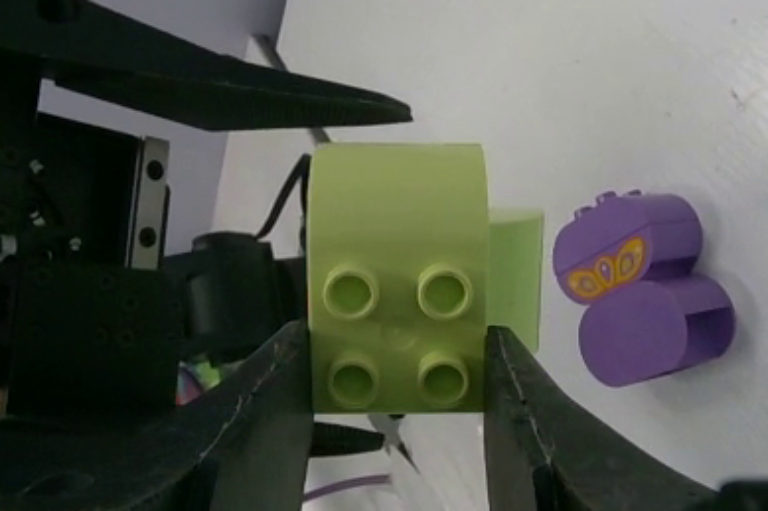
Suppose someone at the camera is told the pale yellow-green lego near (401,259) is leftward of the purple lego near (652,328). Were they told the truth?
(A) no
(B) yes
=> (B)
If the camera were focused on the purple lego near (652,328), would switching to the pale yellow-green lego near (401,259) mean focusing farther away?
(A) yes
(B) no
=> (B)
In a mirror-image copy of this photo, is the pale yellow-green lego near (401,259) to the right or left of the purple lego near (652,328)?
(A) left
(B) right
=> (B)
